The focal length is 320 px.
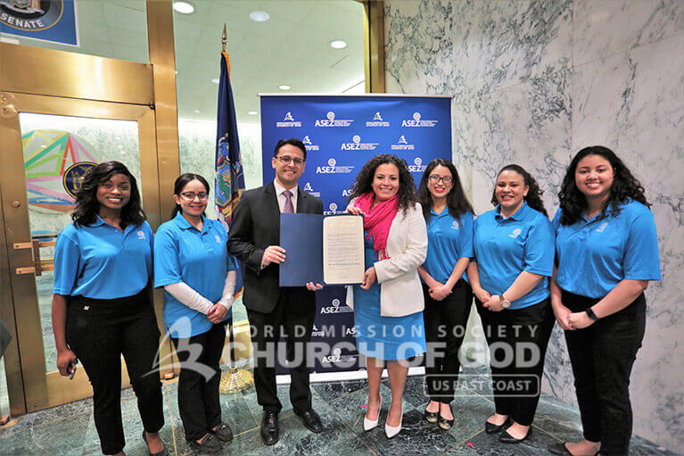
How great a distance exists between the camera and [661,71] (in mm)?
1858

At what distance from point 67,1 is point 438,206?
3187 mm

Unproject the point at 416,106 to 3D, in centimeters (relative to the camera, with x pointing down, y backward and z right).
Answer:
(-106, -284, 66)

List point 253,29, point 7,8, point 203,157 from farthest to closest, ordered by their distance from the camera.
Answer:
point 203,157 → point 253,29 → point 7,8

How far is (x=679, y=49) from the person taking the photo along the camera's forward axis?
5.85 ft

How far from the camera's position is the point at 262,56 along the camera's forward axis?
14.7 ft

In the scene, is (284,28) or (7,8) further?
(284,28)

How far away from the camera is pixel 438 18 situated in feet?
10.2

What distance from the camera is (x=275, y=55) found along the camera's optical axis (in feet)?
14.8

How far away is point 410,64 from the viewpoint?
11.3 feet

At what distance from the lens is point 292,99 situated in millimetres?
2725

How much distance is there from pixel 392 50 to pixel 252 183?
4696 mm

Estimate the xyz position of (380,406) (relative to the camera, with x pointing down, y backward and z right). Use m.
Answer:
(1.25, -2.27, 0.27)

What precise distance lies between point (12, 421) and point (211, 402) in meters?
1.66

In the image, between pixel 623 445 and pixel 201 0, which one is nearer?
pixel 623 445

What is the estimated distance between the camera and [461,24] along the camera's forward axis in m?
2.94

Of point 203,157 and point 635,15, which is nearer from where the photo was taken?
point 635,15

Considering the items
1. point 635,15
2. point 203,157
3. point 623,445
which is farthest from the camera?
point 203,157

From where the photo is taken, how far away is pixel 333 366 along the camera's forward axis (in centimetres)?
291

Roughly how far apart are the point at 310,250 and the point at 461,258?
0.99m

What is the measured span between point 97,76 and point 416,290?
2885mm

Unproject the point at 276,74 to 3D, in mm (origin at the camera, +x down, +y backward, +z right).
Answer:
(-2407, -5086, -1022)

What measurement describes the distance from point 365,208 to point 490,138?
1.53 metres
